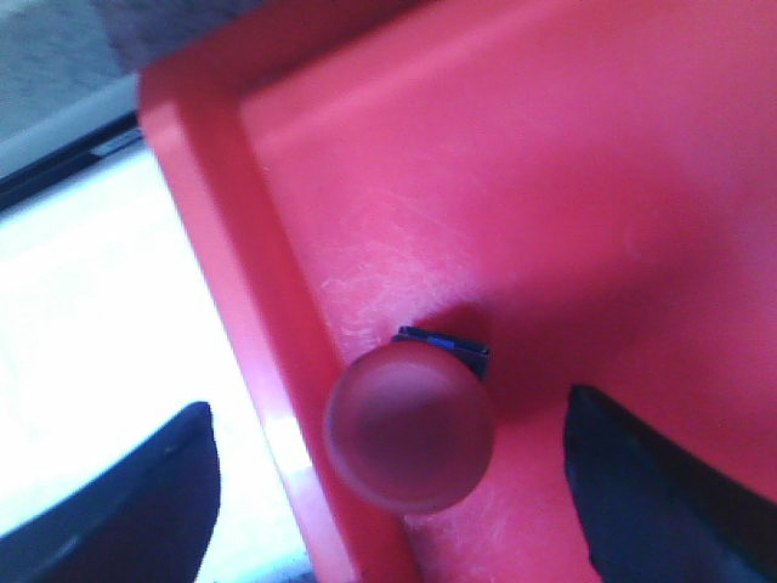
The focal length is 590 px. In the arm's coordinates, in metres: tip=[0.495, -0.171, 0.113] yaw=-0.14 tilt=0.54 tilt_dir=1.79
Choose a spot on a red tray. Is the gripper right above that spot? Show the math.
Red tray: pixel (538, 181)
Where the gripper would land: (396, 440)
Error right in the picture: about 0.033 m
Error up in the picture: about 0.069 m
Picture right, in the arm's axes = (cos(yaw), sin(yaw)) = (cos(-0.14), sin(-0.14)) = (0.990, -0.140)
Picture up, in the arm's axes = (-sin(yaw), cos(yaw)) = (0.140, 0.990)
Move = error right * picture right + error up * picture up = 0.033 * (0.990, -0.140) + 0.069 * (0.140, 0.990) = (0.042, 0.064) m
Target = tip + move = (0.495, -0.171) + (0.042, 0.064) = (0.537, -0.107) m
Distance to move = sqrt(0.042^2 + 0.064^2) = 0.077 m
Lined up (within 0.02 m)? 0.077 >= 0.02, so no
